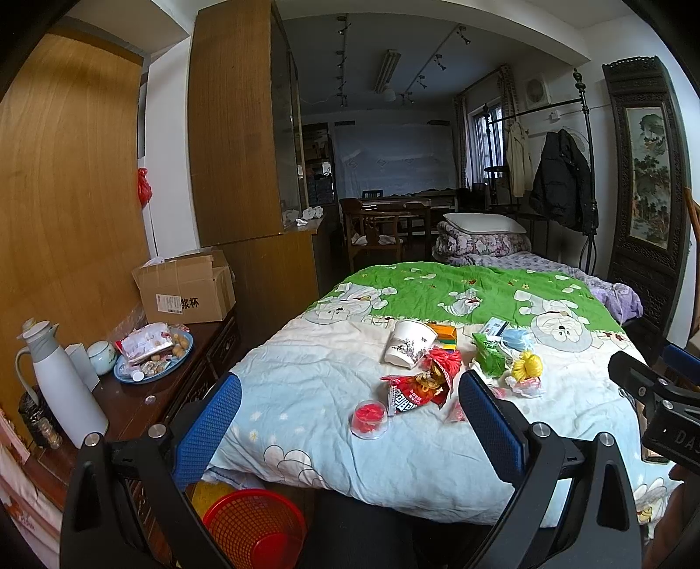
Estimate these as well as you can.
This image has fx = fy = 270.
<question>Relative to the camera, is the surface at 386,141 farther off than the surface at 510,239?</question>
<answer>Yes</answer>
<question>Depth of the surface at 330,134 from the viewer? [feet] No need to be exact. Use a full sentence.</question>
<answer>The surface at 330,134 sits 12 ft from the camera.</answer>
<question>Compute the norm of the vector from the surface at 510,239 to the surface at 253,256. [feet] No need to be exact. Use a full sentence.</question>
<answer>From the surface at 510,239 to the surface at 253,256 it is 7 ft.</answer>
